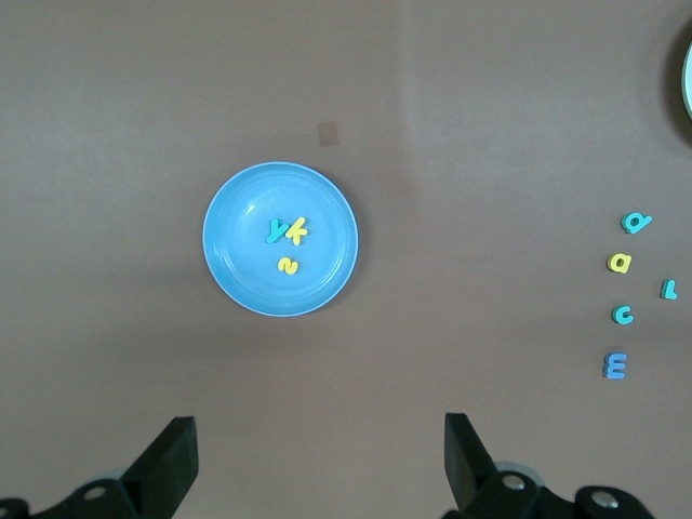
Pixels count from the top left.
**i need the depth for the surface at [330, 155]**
Approx. 53.7 cm

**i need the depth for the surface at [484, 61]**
Approx. 51.7 cm

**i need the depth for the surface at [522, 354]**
Approx. 57.6 cm

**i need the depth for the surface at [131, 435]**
Approx. 60.4 cm

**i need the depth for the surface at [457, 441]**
Approx. 12.9 cm

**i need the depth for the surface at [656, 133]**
Approx. 52.8 cm

